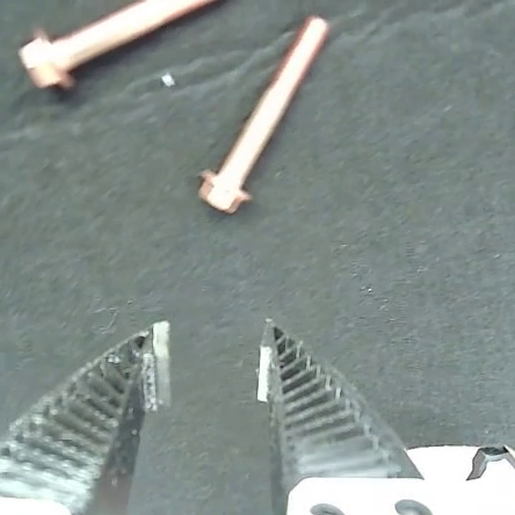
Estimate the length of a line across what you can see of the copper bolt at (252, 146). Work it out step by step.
True size ≈ 6.6 cm
Edges: (212, 206), (321, 46)
Apparent size = √((321 − 212)² + (206 − 46)²) = 194 px
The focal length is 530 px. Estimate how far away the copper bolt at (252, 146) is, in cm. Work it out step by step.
Distance = focal length × true size / apparent size = 530 × 6.6 / 194 = 18.0 cm
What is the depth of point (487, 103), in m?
0.19
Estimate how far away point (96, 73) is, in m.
0.18
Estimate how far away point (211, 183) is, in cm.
19.1
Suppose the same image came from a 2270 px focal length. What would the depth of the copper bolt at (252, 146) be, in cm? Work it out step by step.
Distance = focal length × true size / apparent size = 2270 × 6.6 / 194 = 77.2 cm
